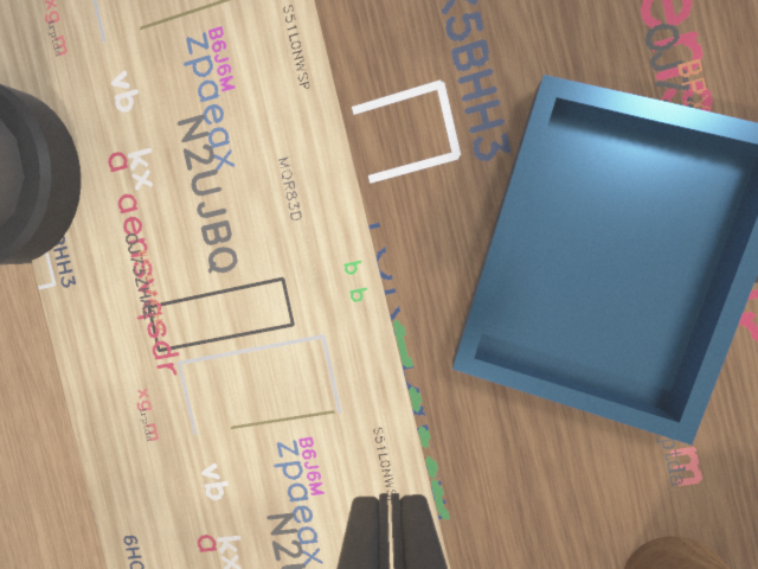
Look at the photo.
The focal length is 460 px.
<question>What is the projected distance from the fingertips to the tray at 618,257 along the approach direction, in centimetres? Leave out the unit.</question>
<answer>7.9</answer>
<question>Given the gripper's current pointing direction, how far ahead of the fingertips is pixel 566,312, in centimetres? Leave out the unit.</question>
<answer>8.3</answer>
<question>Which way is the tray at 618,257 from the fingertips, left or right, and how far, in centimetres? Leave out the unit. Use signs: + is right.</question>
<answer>9.7</answer>
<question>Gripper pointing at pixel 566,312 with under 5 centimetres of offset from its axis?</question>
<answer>No.</answer>
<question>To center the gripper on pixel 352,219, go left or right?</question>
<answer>left</answer>
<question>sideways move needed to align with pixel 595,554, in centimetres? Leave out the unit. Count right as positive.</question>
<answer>9.3</answer>
